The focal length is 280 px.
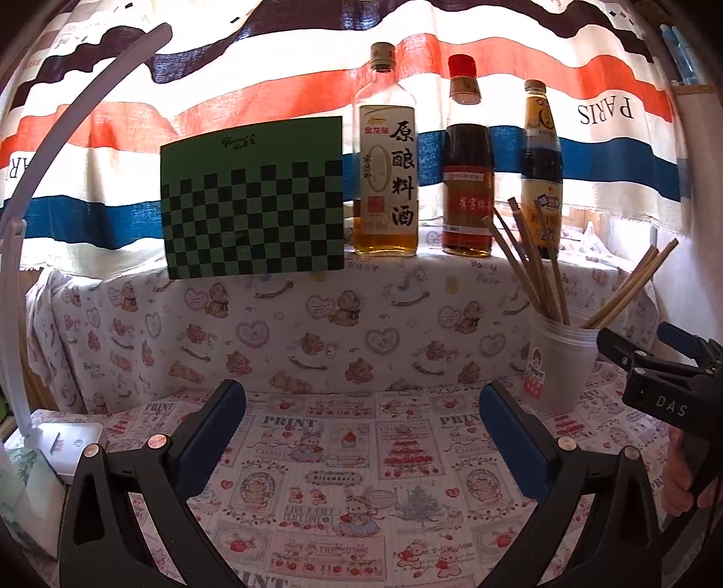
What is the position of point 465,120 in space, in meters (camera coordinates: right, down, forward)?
(0.120, -0.206, 0.250)

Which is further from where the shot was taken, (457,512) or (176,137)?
(176,137)

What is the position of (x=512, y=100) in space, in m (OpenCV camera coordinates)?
(0.196, -0.258, 0.245)

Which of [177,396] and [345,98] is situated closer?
[177,396]

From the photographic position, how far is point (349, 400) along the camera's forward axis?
28.4 centimetres

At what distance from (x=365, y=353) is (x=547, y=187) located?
0.29 metres

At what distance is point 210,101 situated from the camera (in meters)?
0.22

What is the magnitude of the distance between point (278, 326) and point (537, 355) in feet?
0.88

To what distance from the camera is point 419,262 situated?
10.29 inches

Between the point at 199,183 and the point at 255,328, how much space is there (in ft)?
0.49

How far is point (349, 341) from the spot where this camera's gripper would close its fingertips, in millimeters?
148

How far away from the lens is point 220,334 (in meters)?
0.26

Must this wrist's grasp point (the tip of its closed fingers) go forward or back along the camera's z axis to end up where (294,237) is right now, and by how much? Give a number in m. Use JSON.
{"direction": "forward", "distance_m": 0.089}

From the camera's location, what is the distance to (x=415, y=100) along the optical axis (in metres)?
0.25

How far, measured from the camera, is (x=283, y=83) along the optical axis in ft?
0.82

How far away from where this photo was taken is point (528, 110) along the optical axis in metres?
0.24

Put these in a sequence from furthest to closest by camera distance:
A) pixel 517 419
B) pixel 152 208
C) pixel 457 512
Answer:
1. pixel 152 208
2. pixel 457 512
3. pixel 517 419

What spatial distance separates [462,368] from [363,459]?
15.8cm

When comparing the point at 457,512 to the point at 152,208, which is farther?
the point at 152,208

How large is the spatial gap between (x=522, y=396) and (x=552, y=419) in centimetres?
5.1

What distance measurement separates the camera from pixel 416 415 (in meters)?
0.26

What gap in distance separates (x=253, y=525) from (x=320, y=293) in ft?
0.68

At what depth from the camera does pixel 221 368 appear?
0.904 feet

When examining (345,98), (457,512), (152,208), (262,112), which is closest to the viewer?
(457,512)

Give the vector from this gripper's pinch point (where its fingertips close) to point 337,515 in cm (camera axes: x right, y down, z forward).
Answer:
(-1.5, 11.3, 2.0)

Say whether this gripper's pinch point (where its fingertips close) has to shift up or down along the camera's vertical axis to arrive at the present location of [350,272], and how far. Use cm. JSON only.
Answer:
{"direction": "up", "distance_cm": 6.2}

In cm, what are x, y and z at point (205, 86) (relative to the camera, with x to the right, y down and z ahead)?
(-17.8, -24.8, 21.0)
